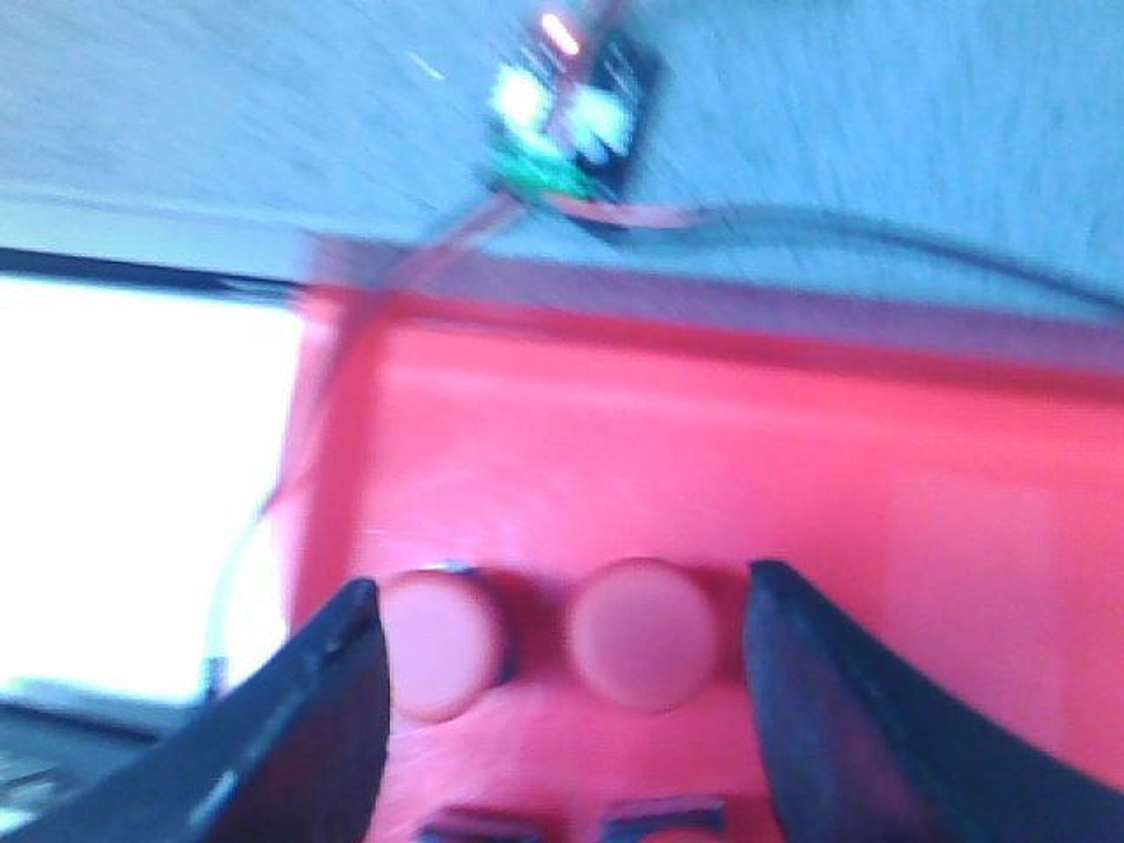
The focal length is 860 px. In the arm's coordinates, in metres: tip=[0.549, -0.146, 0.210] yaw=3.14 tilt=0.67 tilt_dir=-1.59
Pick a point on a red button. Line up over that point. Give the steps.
Red button: at (641, 624)
Going straight down, the gripper lands at: (571, 658)
Gap right in the picture ≈ 0.018 m
Gap up in the picture ≈ 0.008 m
Picture right, in the arm's axes = (cos(yaw), sin(yaw)) = (cos(3.14), sin(3.14)) = (-1.000, 0.002)
Picture up, in the arm's axes = (-sin(yaw), cos(yaw)) = (-0.002, -1.000)
Move = gap right · picture right + gap up · picture up = 0.018 · (-1.000, 0.002) + 0.008 · (-0.002, -1.000) = (-0.018, -0.008) m
Target = tip + move = (0.549, -0.146) + (-0.018, -0.008) = (0.531, -0.154) m
Length of the move = √((-0.018)² + (-0.008)²) = 0.01970 m
Lined up before the move (within 0.02 m)? 0.01970 < 0.02, so yes
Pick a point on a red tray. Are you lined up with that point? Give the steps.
Red tray: at (536, 443)
Going straight down, the gripper lands at: (571, 658)
Gap right in the picture ≈ -0.010 m
Gap up in the picture ≈ 0.074 m
Picture right, in the arm's axes = (cos(yaw), sin(yaw)) = (cos(3.14), sin(3.14)) = (-1.000, 0.002)
Picture up, in the arm's axes = (-sin(yaw), cos(yaw)) = (-0.002, -1.000)
Move = gap right · picture right + gap up · picture up = -0.010 · (-1.000, 0.002) + 0.074 · (-0.002, -1.000) = (0.010, -0.074) m
Target = tip + move = (0.549, -0.146) + (0.010, -0.074) = (0.559, -0.220) m
Length of the move = √(0.010² + (-0.074)²) = 0.075 m
Lined up (within 0.02 m)? 0.075 ≥ 0.02, so no
